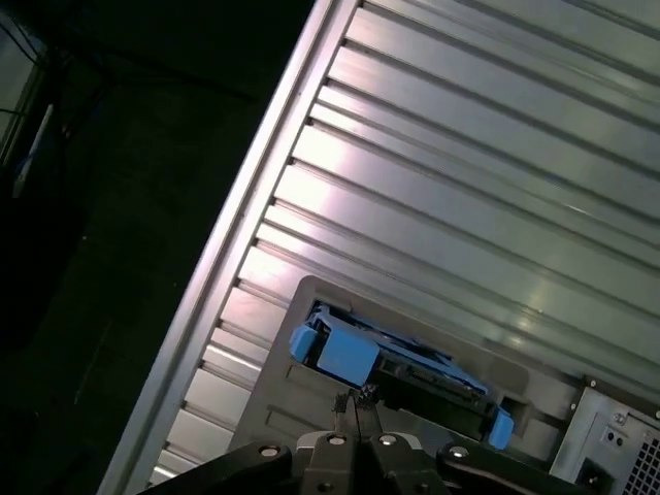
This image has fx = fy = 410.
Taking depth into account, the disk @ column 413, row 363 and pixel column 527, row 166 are 9.5 inches apart.
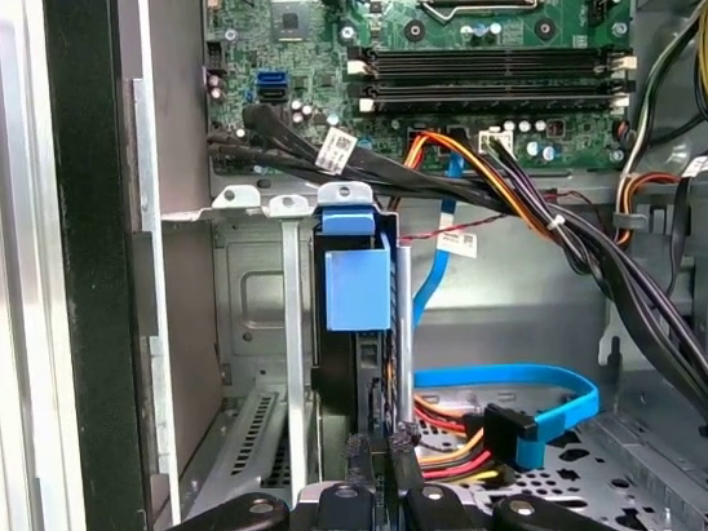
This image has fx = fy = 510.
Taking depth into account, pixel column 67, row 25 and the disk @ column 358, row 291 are 4.4 inches apart.
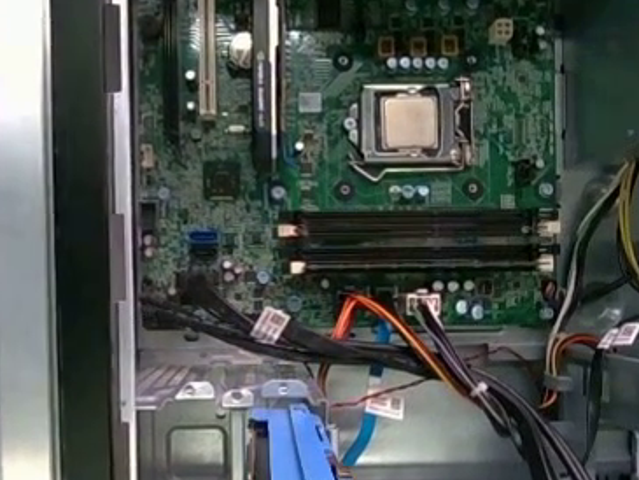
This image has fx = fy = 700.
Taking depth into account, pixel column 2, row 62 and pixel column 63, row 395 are 10.3 inches apart.
